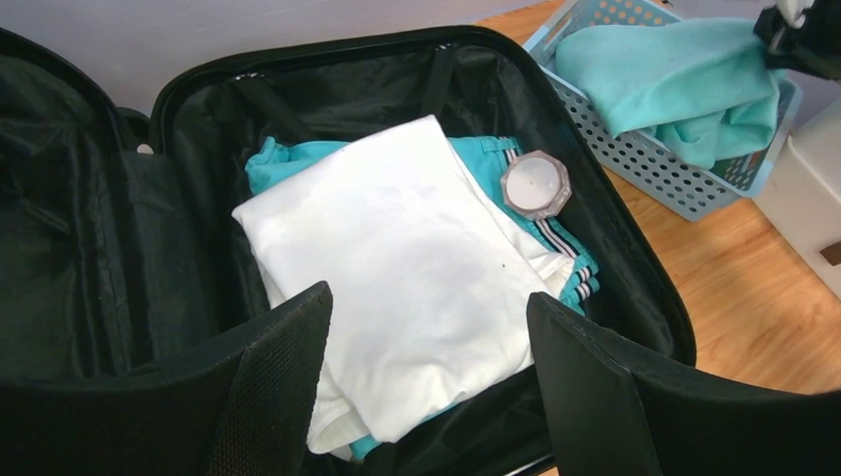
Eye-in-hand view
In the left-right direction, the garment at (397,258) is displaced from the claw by 2.9 centimeters to the left.
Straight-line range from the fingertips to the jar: 30.5 centimeters.
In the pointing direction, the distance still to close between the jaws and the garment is 14.4 centimeters.
